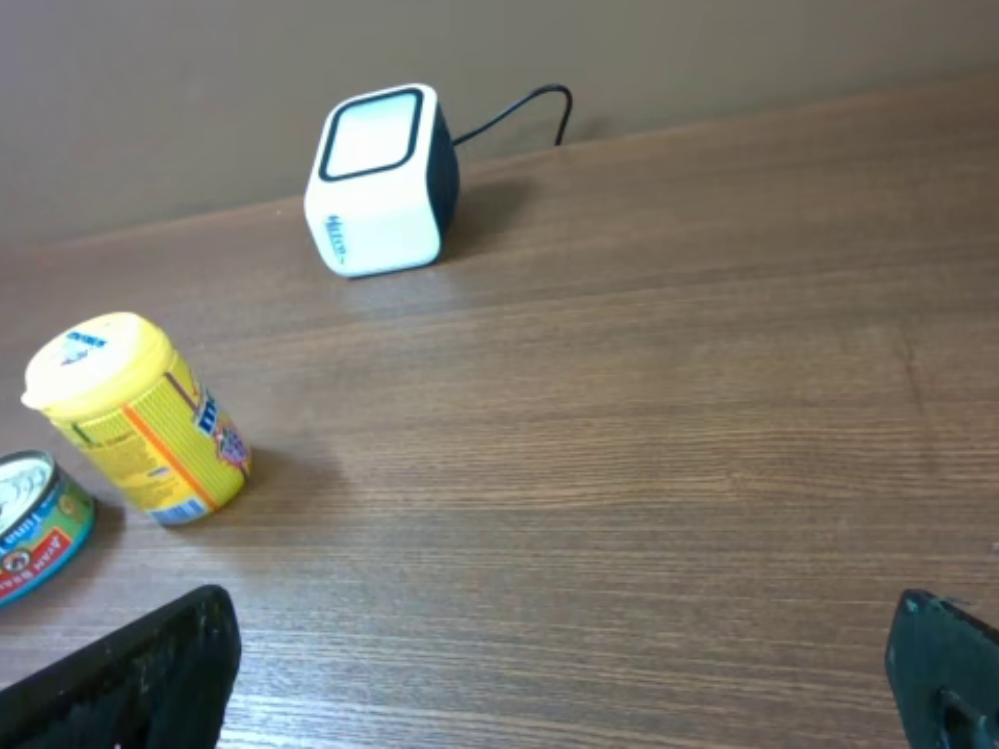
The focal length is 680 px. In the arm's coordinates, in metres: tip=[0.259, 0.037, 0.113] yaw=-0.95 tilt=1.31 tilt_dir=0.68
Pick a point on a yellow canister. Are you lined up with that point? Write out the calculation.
Yellow canister: pixel (115, 388)
Where the gripper would land if lowered vertically: below the picture
Gap right in the picture ≈ -0.201 m
Gap up in the picture ≈ 0.154 m
Picture right, in the arm's axes = (cos(yaw), sin(yaw)) = (cos(-0.95), sin(-0.95)) = (0.582, -0.813)
Picture up, in the arm's axes = (-sin(yaw), cos(yaw)) = (0.813, 0.582)
Move = gap right × picture right + gap up × picture up = -0.201 × (0.582, -0.813) + 0.154 × (0.813, 0.582) = (0.008, 0.253) m
New position = tip + move = (0.259, 0.037) + (0.008, 0.253) = (0.267, 0.290) m
Distance to move = √(0.008² + 0.253²) = 0.253 m
Lined up (within 0.02 m)? 0.253 ≥ 0.02, so no
